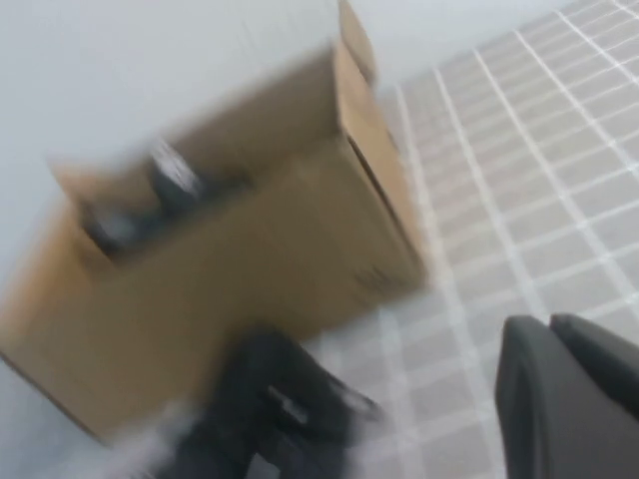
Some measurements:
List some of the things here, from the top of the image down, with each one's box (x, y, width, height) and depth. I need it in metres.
1. cardboard box: [0, 3, 425, 434], 0.397 m
2. black plastic object: [156, 328, 222, 151], 0.348 m

